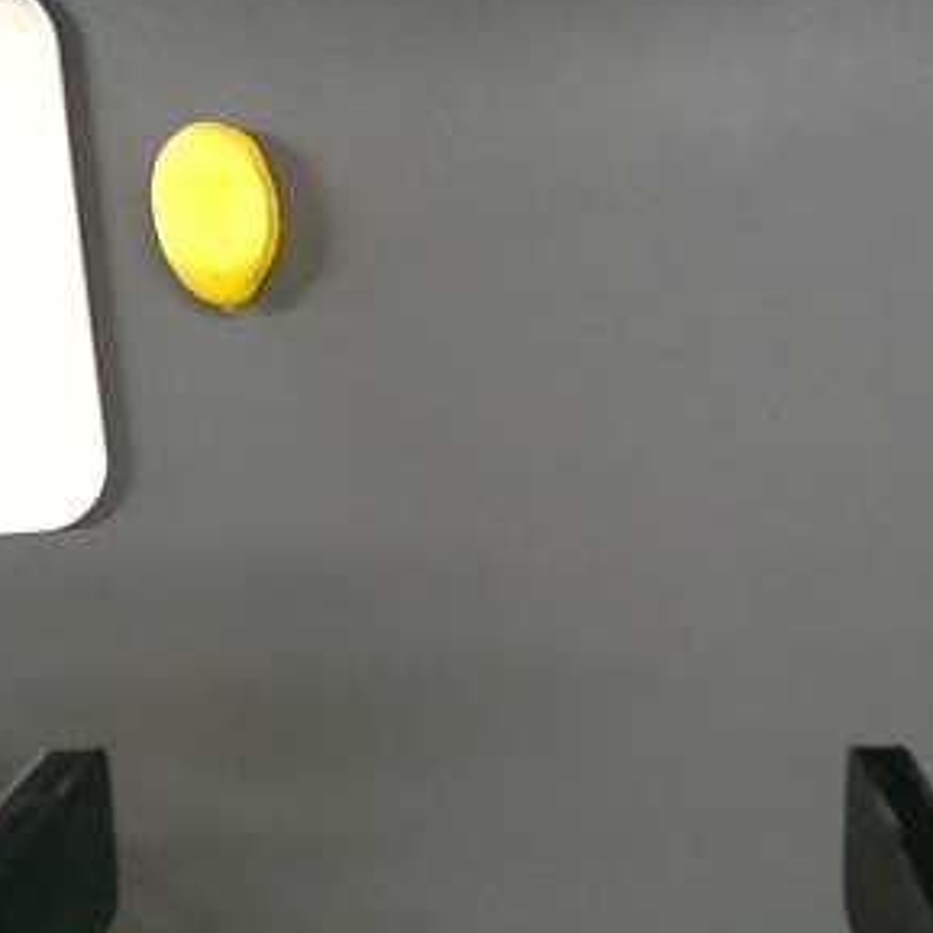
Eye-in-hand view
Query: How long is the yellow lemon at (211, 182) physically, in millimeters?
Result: 83 millimeters.
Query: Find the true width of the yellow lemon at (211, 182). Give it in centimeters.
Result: 5.7 centimeters.
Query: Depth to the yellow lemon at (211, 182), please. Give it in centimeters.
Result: 56.3 centimeters.
